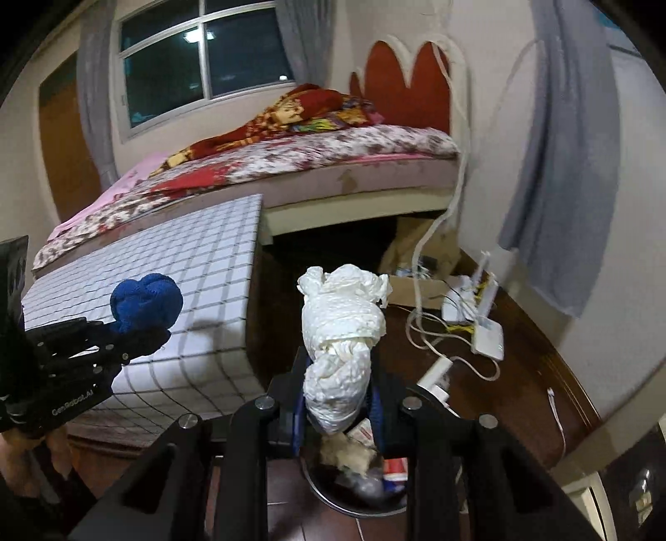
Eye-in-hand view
1. Depth of the point at 174,163 from the viewer? Measure in cm.
118.8 centimeters.
2. Between the point at 205,106 and the point at 232,384, what's the distance? Measure in cm.
Best guess: 225.3 centimeters.
3. Range to the point at 521,410? Measure in cm.
Roughly 51.6 centimeters.
4. Give me the depth of the point at 224,295. Measure in cm.
That's 30.8 centimeters.
5. What distance separates the point at 205,106 from the camera? Measure in cm.
152.3 centimeters from the camera.
